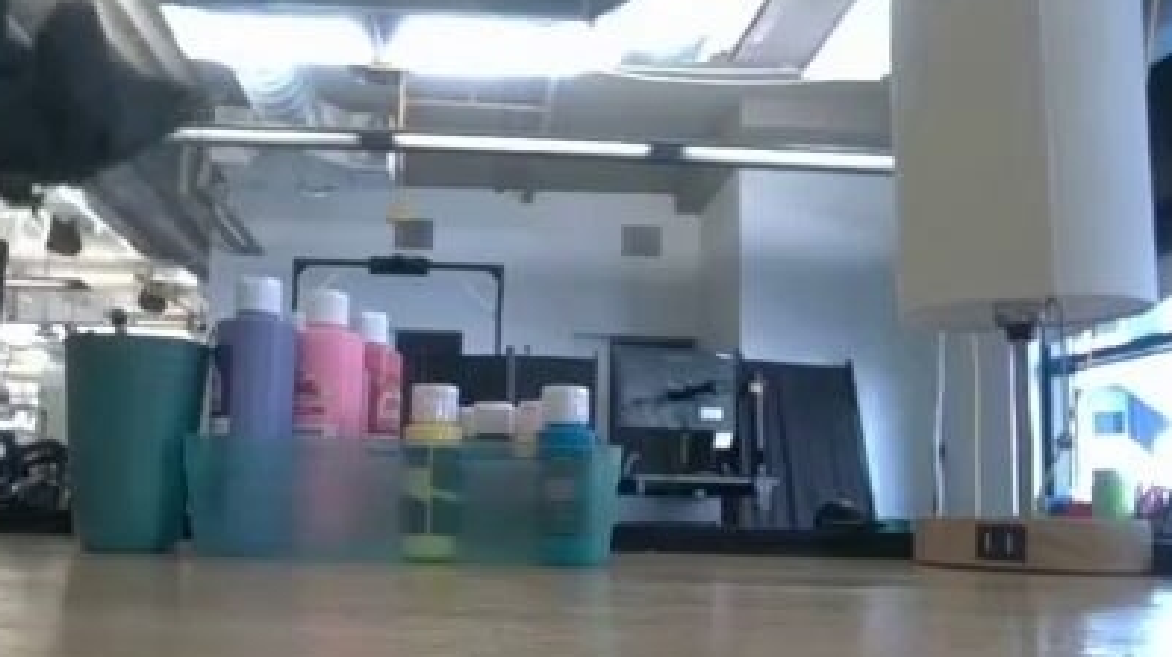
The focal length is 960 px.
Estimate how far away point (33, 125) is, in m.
0.475
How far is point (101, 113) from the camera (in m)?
0.430
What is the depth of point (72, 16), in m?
0.424
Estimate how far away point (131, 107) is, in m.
0.438
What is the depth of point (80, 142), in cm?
44.8
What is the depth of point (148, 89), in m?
0.511
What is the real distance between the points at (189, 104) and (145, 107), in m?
0.029
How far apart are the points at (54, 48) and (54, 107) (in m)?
0.028
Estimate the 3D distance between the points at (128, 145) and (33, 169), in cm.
4.7
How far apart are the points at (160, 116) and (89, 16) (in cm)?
8.8
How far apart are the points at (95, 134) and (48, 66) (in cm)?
3.8
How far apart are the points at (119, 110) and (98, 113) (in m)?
0.010
